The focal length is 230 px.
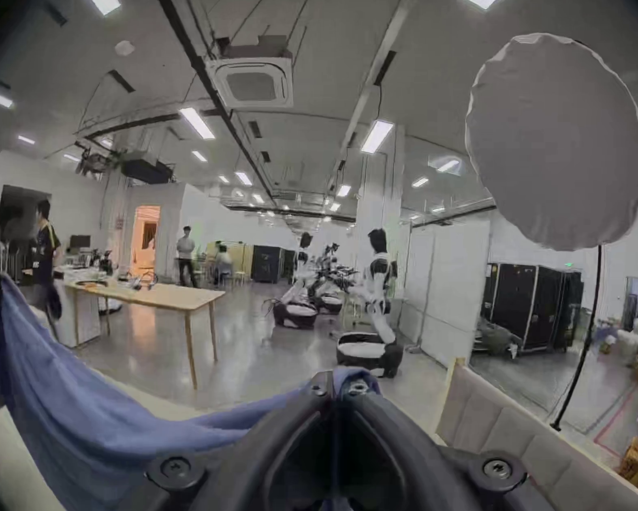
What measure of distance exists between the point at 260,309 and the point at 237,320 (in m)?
0.928

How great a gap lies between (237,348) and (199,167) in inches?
303.31

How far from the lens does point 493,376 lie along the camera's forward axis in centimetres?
193.8

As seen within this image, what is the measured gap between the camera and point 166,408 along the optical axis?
74.5cm

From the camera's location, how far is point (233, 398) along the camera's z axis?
1576 millimetres

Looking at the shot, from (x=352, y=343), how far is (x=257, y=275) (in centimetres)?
627.4

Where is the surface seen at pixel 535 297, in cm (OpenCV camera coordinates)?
(319.9, 54.4, 234.0)

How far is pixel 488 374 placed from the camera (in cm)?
201.1

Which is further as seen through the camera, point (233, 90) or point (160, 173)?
point (160, 173)

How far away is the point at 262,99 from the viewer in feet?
8.839

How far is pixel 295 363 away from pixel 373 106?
18.771 feet

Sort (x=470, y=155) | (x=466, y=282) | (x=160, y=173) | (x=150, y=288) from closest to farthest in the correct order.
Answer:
(x=470, y=155)
(x=150, y=288)
(x=466, y=282)
(x=160, y=173)

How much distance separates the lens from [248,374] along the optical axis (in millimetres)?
2011

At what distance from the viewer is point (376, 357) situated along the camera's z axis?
2062mm

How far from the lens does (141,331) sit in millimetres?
2530

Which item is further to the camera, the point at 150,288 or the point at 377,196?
the point at 377,196

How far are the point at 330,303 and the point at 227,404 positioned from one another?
3269 millimetres

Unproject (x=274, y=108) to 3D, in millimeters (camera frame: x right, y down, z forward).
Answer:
(-1263, -4035, 5473)

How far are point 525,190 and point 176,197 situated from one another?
7636 millimetres

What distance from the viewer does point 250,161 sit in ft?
19.016

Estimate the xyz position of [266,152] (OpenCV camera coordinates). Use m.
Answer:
(-2.044, -3.955, 8.175)

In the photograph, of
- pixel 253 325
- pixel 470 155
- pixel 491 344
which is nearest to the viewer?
pixel 470 155

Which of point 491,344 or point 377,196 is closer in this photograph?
point 491,344
